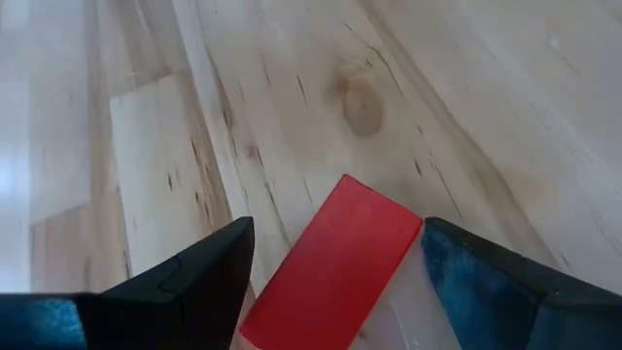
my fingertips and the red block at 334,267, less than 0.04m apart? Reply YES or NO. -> YES.
